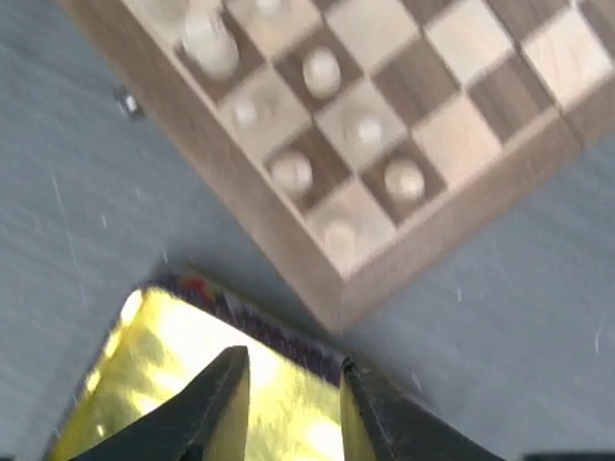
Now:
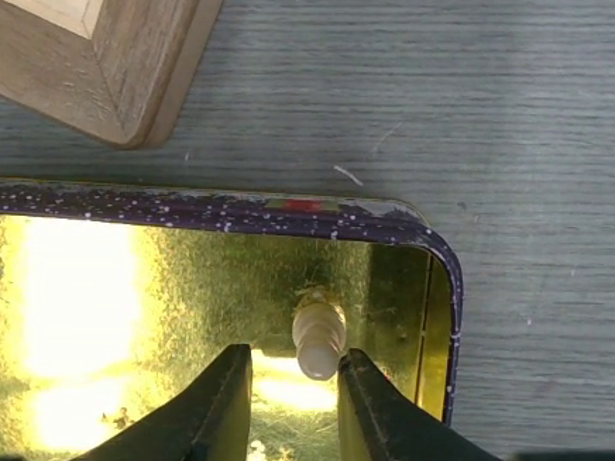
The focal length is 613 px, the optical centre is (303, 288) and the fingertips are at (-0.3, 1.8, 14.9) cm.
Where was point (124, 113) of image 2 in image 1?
[340, 317]
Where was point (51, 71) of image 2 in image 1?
[316, 282]
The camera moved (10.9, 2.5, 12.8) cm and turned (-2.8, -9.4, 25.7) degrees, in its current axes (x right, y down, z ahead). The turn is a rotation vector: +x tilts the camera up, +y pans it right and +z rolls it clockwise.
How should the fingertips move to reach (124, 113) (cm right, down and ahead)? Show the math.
Same point in image 1: (340, 317)
Lens distortion: small
With the camera's turn undone = (340, 317) rotated by (2.8, 9.4, -25.7) degrees = (442, 246)
Disparity in x = 442 − 124 = 318 px
Pixels from centre = 442 − 303 = 139 px
Depth = (focal length × move right − pixels from centre × move ahead) ÷ disparity = (613 × 10.9 − 139 × 12.8) ÷ 318 = (6681.7 − 1779.2) ÷ 318 = 4902.5 ÷ 318 = 15.4 cm
Right of the camera = (x − centre x) × depth ÷ focal length = (124 − 303) × 15.4 ÷ 613 = -4.5 cm
Down from the camera = (y − centre y) × depth ÷ focal length = (113 − 288) × 15.4 ÷ 613 = -4.4 cm
Offset = (right, down, depth) − fingertips = (-4.5, -4.4, 15.4) − (-0.3, 1.8, 14.9) = (-4.2, -6.2, 0.5) cm
Would closing now pinch that exact spot? no
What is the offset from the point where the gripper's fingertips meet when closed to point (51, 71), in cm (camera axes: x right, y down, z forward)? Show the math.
Same point in image 1: (316, 282)
Lens distortion: small
With the camera's turn undone = (316, 282) rotated by (2.8, 9.4, -25.7) degrees = (404, 225)
Disparity in x = 404 − 51 = 353 px
Pixels from centre = 404 − 303 = 101 px
Depth = (focal length × move right − pixels from centre × move ahead) ÷ disparity = (613 × 10.9 − 101 × 12.8) ÷ 353 = (6681.7 − 1292.8) ÷ 353 = 5388.9 ÷ 353 = 15.3 cm
Right of the camera = (x − centre x) × depth ÷ focal length = (51 − 303) × 15.3 ÷ 613 = -6.3 cm
Down from the camera = (y − centre y) × depth ÷ focal length = (71 − 288) × 15.3 ÷ 613 = -5.4 cm
Offset = (right, down, depth) − fingertips = (-6.3, -5.4, 15.3) − (-0.3, 1.8, 14.9) = (-6.0, -7.2, 0.4) cm
Would closing now pinch that exact spot? no
